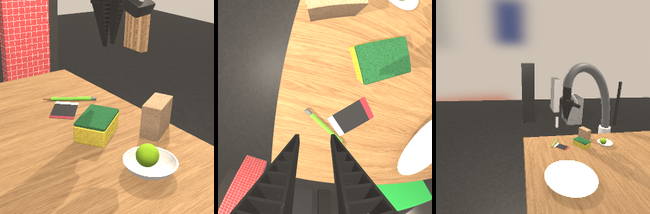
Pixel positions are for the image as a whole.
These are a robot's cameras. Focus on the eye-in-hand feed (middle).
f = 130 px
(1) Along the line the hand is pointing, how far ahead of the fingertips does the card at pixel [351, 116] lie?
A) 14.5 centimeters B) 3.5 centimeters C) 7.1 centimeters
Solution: A
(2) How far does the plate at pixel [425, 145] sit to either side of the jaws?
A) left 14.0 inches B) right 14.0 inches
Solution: B
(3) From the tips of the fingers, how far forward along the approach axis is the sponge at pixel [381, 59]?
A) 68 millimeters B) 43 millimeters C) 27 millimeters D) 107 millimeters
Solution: D
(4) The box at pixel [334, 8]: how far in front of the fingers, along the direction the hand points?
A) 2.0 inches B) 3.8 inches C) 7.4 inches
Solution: B
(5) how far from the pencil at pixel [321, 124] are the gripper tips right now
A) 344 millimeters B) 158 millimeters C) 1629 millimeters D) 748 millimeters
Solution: B
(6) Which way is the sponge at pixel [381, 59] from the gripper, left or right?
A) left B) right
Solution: B
